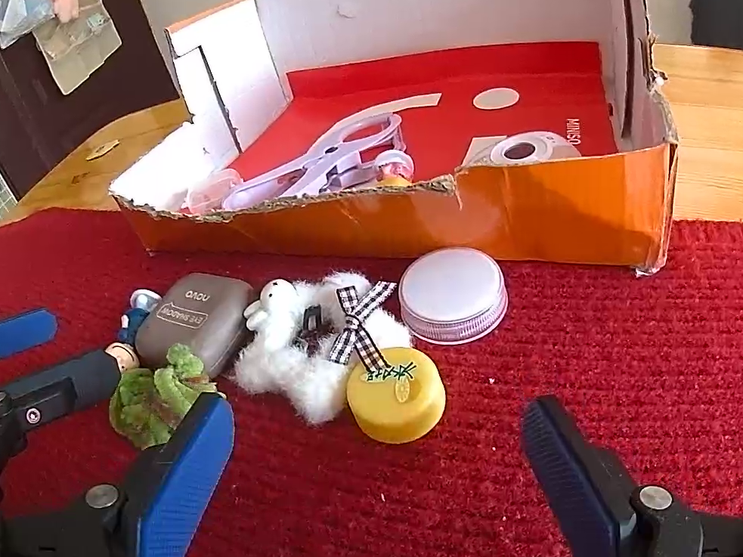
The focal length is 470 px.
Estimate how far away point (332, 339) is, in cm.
15.8
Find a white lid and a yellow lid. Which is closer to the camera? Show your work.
White lid: pixel (456, 293), depth ≈ 16.2 cm
Yellow lid: pixel (395, 405), depth ≈ 13.4 cm
Compare the depths: 13.4 < 16.2
Answer: yellow lid
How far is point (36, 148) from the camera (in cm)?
110.1
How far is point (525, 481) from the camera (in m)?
0.118
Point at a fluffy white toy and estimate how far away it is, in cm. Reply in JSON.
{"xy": [305, 349], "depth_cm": 15.8}
